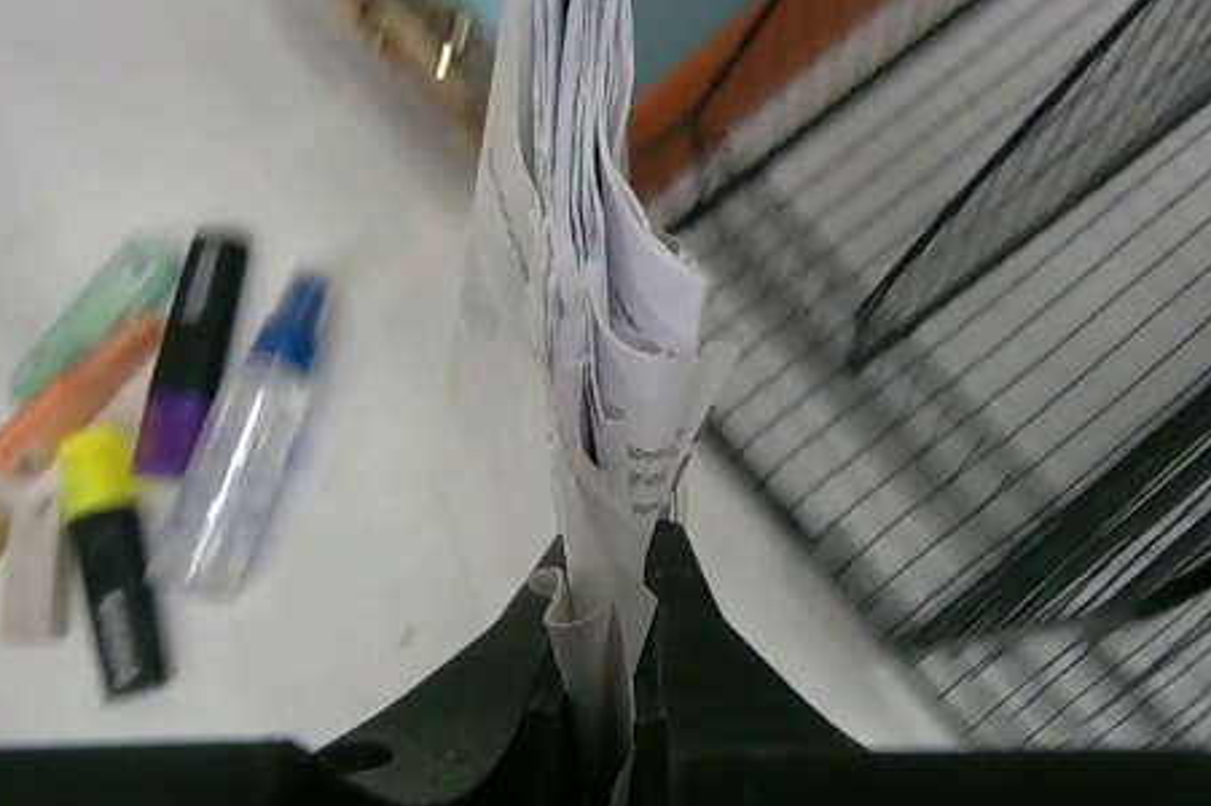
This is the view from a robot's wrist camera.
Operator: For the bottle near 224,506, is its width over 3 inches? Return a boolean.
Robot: False
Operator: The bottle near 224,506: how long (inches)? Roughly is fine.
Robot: 5 inches.
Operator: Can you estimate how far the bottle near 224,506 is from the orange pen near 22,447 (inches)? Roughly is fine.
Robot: Roughly 3 inches.
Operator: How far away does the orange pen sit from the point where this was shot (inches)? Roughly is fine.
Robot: Estimated at 16 inches.
